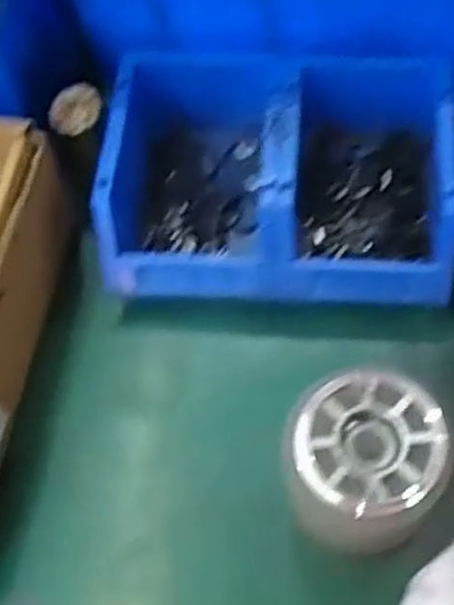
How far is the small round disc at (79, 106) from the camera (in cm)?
48.5
